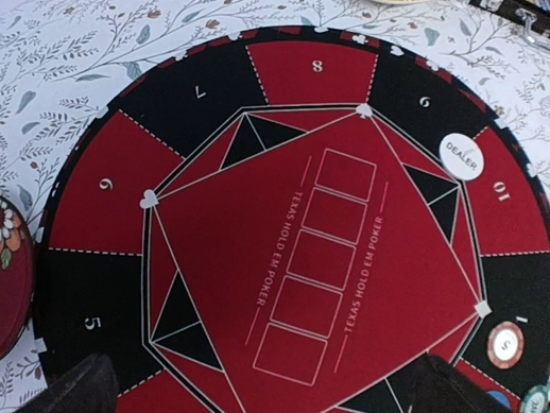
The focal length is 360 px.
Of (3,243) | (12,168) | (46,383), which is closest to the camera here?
(46,383)

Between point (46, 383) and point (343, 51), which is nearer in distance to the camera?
point (46, 383)

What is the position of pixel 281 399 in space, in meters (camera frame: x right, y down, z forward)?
(0.006, 0.138, 0.234)

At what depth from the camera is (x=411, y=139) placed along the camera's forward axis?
12.07 inches

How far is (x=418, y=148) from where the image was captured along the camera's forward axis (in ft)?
0.999

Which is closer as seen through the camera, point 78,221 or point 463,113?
point 78,221

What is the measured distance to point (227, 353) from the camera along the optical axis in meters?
0.244

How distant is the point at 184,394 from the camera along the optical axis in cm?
23.3

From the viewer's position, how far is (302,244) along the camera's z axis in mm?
272

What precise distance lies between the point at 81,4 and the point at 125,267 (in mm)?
343

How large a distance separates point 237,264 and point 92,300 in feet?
0.388

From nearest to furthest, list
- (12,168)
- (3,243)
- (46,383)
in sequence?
(46,383) < (3,243) < (12,168)

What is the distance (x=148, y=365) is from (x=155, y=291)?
0.187 ft

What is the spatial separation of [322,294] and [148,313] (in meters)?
0.130

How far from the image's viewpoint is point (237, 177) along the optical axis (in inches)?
11.36

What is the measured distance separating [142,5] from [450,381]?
44.3cm

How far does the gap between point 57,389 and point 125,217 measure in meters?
0.219

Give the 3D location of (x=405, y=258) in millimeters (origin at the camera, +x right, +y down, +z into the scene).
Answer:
(102, 41, 271)

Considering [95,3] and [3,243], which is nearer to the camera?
[3,243]

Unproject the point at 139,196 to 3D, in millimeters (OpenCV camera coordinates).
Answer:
(-110, -7, 280)

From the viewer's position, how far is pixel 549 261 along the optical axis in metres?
0.273

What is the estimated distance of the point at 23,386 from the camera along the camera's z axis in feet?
0.735

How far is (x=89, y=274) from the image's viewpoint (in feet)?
0.844
